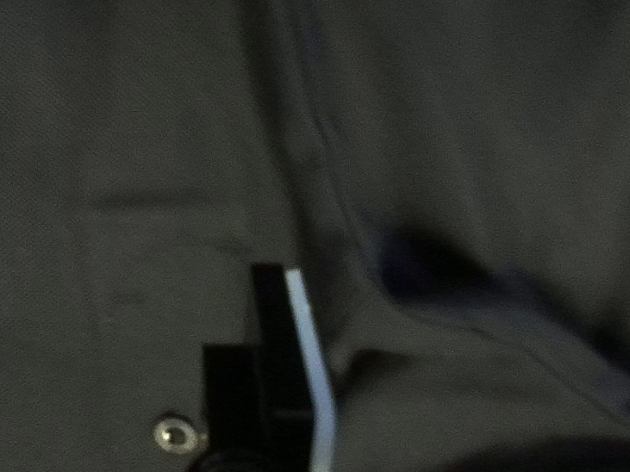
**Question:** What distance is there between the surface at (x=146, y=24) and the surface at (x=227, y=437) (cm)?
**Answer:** 10.8 cm

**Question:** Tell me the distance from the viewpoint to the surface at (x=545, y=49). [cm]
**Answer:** 20.1 cm

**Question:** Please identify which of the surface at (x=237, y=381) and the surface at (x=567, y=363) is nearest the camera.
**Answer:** the surface at (x=237, y=381)

